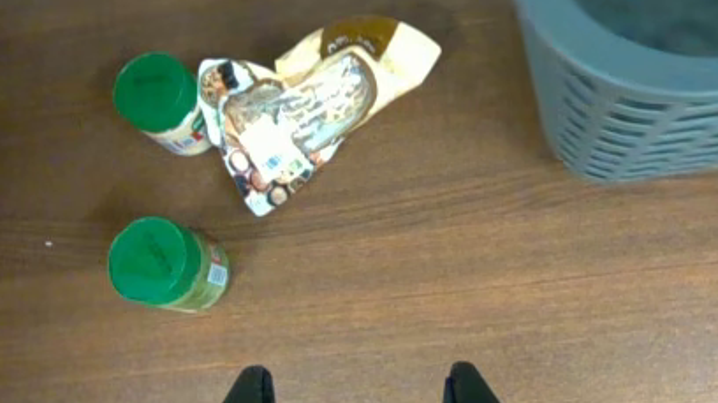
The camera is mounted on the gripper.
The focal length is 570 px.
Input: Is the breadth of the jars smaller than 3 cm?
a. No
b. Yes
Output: a
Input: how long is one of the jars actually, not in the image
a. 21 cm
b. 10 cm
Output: b
